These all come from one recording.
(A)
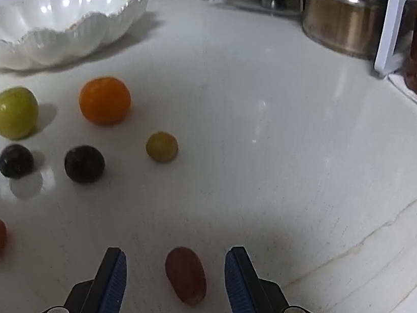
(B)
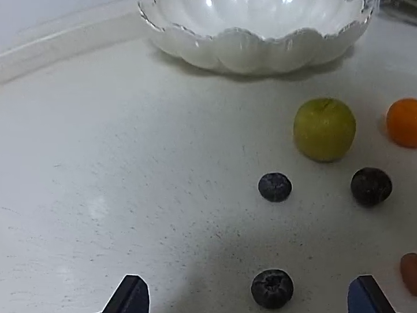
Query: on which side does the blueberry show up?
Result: right
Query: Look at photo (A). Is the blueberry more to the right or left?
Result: left
